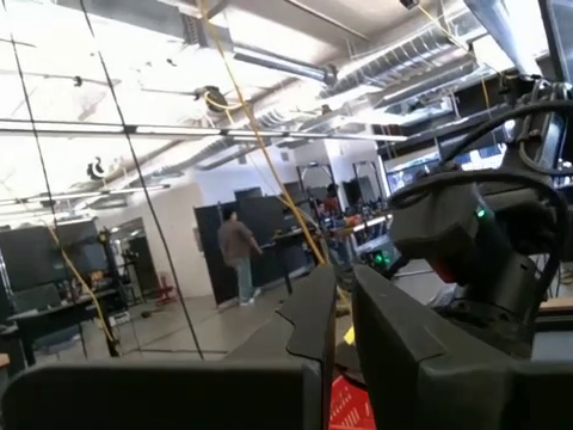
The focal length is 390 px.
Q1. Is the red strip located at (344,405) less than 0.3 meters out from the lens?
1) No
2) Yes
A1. 1) No

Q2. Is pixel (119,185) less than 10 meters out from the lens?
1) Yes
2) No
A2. 1) Yes

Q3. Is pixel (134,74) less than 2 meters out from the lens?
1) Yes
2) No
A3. 2) No

